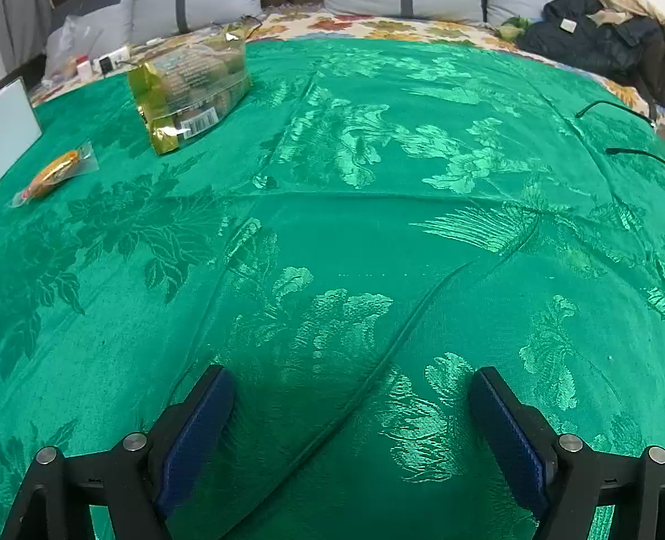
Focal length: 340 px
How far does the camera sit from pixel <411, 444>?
Depth: 10.3 cm.

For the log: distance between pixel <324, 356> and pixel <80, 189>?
~24.1 cm

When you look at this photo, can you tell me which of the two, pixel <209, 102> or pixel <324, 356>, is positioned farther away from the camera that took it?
Pixel <209, 102>, by depth.

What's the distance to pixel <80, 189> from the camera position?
21.7 cm, roughly.

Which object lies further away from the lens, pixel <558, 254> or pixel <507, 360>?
It's pixel <558, 254>.

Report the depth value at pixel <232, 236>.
Maybe 16.8 cm.

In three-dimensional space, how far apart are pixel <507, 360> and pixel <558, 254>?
My estimate is 7.3 cm.

